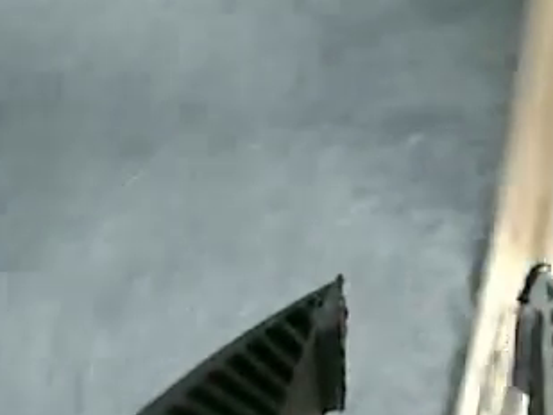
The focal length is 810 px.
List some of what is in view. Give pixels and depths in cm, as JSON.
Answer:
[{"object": "grey mat", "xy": [76, 25], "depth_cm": 25.1}]

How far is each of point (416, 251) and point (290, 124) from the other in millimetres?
52

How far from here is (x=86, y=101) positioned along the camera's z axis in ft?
0.82

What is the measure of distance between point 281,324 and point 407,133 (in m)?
0.12

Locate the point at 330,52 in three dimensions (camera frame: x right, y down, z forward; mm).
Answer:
(16, -45, 236)

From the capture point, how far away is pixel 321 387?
4.93 inches

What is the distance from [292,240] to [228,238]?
0.063 ft

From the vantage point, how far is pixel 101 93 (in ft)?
0.82

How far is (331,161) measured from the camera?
0.24m

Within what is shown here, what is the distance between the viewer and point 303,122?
237mm

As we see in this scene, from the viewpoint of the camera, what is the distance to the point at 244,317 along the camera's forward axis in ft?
0.79

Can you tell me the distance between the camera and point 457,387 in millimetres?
229

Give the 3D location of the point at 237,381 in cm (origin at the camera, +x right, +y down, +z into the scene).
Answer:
(-0.5, 2.3, 10.7)

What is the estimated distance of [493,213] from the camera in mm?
227

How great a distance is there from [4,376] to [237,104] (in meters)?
0.11
